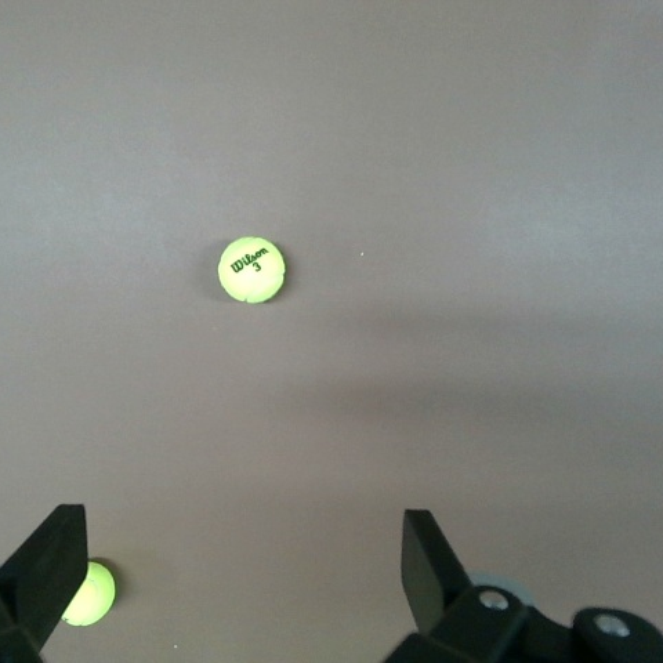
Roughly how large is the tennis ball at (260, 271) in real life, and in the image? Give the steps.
Physical span ≈ 6.7 cm
Endpoints: (219, 261), (284, 277)
Span in the image = sqrt((284 - 219)^2 + (277 - 261)^2) = 67 px
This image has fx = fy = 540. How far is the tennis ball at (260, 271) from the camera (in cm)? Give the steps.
Depth = focal length * physical span / span in the image = 540 * 6.7 / 67 = 54.0 cm
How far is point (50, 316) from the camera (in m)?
0.60
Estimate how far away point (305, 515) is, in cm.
63.8
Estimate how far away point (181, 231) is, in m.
0.59
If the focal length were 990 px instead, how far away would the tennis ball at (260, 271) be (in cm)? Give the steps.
Depth = focal length * physical span / span in the image = 990 * 6.7 / 67 = 99.0 cm
